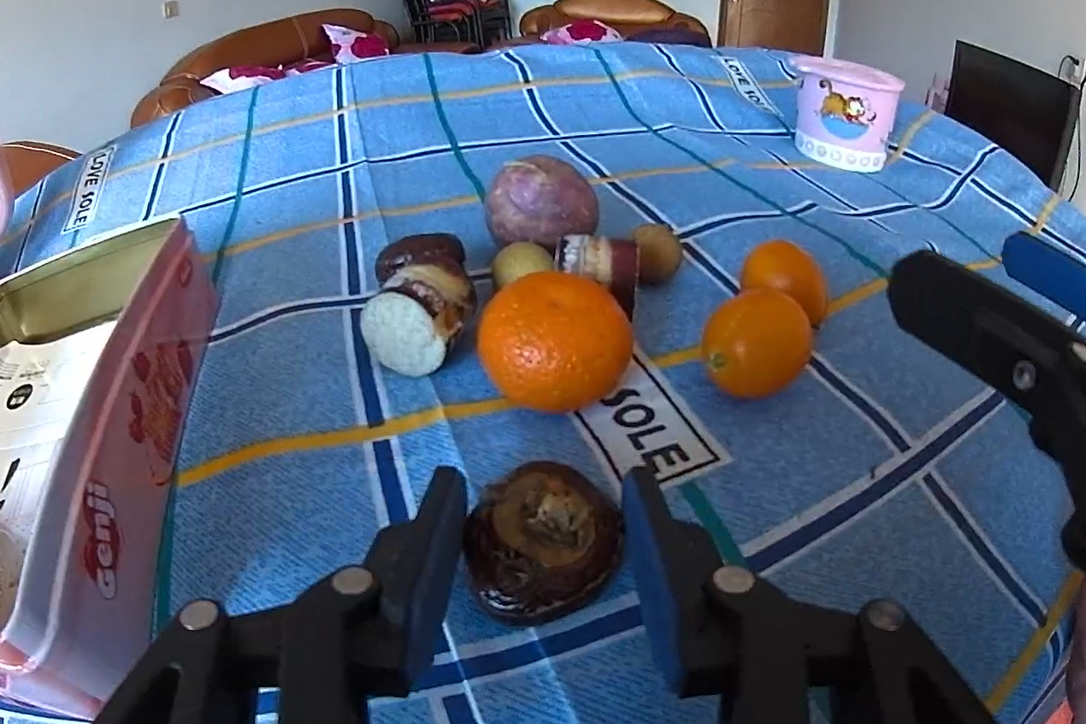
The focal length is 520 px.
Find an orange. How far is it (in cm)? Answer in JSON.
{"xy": [555, 341], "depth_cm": 14.7}
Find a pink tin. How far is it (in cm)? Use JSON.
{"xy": [849, 102], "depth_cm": 32.6}
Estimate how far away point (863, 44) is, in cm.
279.2
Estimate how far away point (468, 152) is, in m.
0.337
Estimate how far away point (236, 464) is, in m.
0.143
